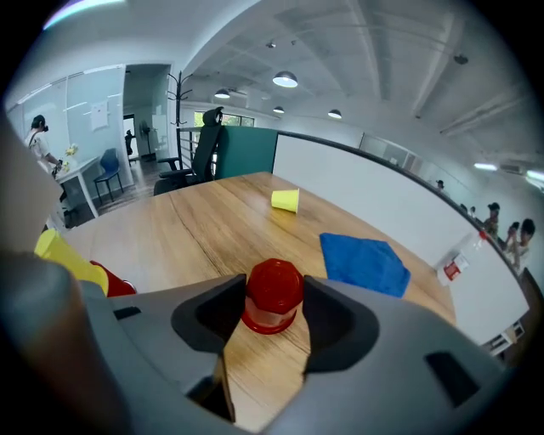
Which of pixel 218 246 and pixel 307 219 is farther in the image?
pixel 307 219

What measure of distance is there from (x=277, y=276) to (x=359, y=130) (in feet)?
19.025

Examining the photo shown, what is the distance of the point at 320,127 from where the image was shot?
452.5cm

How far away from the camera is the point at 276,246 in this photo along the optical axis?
0.268 meters

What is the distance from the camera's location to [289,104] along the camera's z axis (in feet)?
14.786

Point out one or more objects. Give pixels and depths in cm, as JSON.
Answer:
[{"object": "table", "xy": [195, 230], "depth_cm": 26.0}]

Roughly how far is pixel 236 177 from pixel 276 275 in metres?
0.518

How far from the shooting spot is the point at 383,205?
1.189 feet

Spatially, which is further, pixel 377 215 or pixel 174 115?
pixel 174 115

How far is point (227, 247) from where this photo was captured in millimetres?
242

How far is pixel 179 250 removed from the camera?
0.210 m

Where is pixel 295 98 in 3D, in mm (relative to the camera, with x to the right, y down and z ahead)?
(874, -4927, 4242)

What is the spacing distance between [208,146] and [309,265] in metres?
1.159

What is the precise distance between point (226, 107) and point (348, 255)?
19.304 feet

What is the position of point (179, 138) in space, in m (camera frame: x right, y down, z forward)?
(-1.295, -1.053, 1.356)

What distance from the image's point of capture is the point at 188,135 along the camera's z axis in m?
1.798

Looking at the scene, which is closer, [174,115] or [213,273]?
[213,273]

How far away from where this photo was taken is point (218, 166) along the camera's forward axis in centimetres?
107.4
